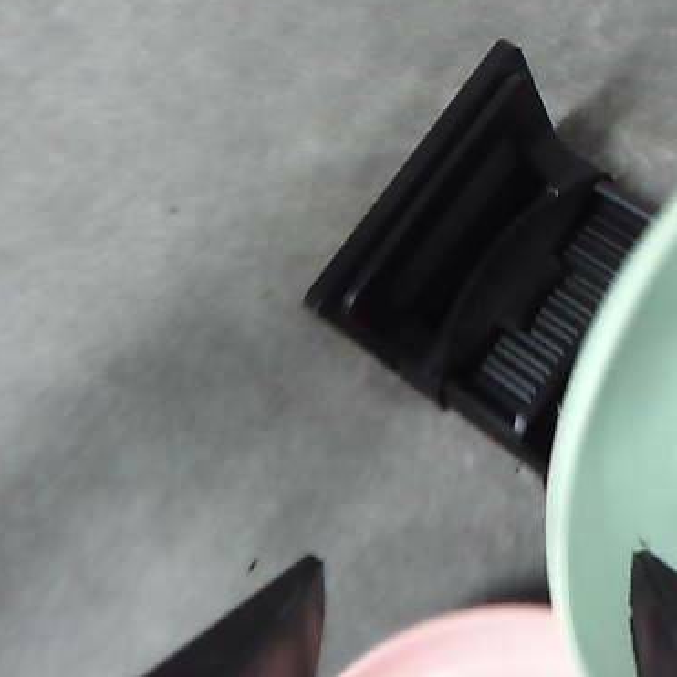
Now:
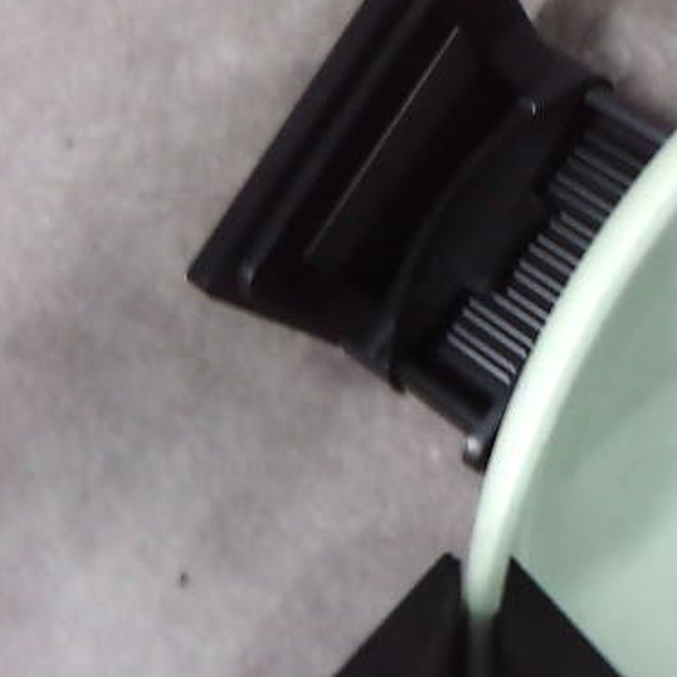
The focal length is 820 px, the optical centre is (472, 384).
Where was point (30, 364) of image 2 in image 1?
[126, 387]
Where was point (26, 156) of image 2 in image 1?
[134, 220]
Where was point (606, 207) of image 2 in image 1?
[611, 269]
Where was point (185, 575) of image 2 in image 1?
[254, 562]
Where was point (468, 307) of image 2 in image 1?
[499, 343]
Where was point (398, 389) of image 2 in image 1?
[443, 406]
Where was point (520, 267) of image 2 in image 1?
[541, 313]
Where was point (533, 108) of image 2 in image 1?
[556, 193]
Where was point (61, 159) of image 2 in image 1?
[164, 223]
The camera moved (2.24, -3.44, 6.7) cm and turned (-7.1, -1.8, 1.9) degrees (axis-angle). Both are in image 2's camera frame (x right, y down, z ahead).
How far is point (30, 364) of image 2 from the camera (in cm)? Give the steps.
Same point in image 1: (126, 387)
Lens distortion: small
Without the rotation = (126, 387) rotated by (7.1, 1.8, -1.9) degrees = (153, 297)
Shift in x = 153 - 30 = 123 px
Pixels from centre = 153 - 472 = -319 px
Depth = (focal length * move right - pixels from centre * move ahead) / shift = (820 * 2.24 - (-319) * 6.7) / 123 = (1836.8 - (-2137.3)) / 123 = 3974.1 / 123 = 32.3 cm
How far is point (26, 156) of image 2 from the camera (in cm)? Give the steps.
Same point in image 1: (134, 220)
Lens distortion: small
Without the rotation = (134, 220) rotated by (7.1, 1.8, -1.9) degrees = (146, 125)
Shift in x = 146 - 26 = 120 px
Pixels from centre = 146 - 472 = -326 px
Depth = (focal length * move right - pixels from centre * move ahead) / shift = (820 * 2.24 - (-326) * 6.7) / 120 = (1836.8 - (-2184.2)) / 120 = 4021 / 120 = 33.5 cm
